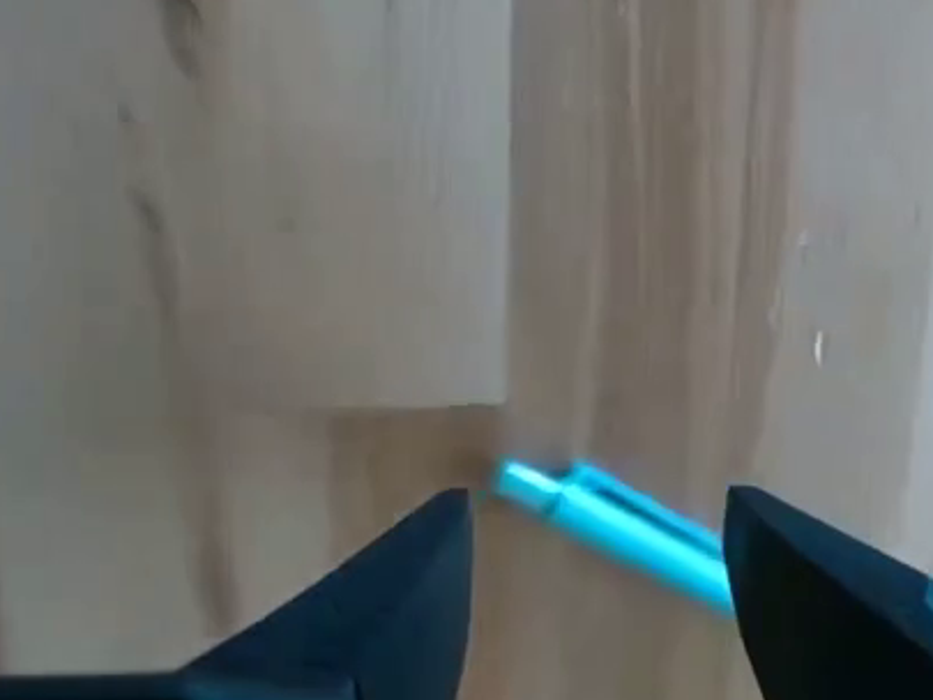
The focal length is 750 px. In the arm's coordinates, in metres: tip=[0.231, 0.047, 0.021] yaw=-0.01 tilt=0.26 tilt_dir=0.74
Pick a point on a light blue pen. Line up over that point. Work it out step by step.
Light blue pen: pixel (618, 519)
Where the gripper would land: (561, 457)
Error right in the picture ≈ 0.010 m
Error up in the picture ≈ -0.013 m
Picture right, in the arm's axes = (cos(yaw), sin(yaw)) = (cos(-0.01), sin(-0.01)) = (1.000, -0.010)
Picture up, in the arm's axes = (-sin(yaw), cos(yaw)) = (0.010, 1.000)
Move = error right · picture right + error up · picture up = 0.010 · (1.000, -0.010) + (-0.013) · (0.010, 1.000) = (0.010, -0.013) m
Target = tip + move = (0.231, 0.047) + (0.010, -0.013) = (0.241, 0.034) m
Length of the move = √(0.010² + (-0.013)²) = 0.016 m
Lined up before moving (within 0.02 m)? 0.016 < 0.02, so yes
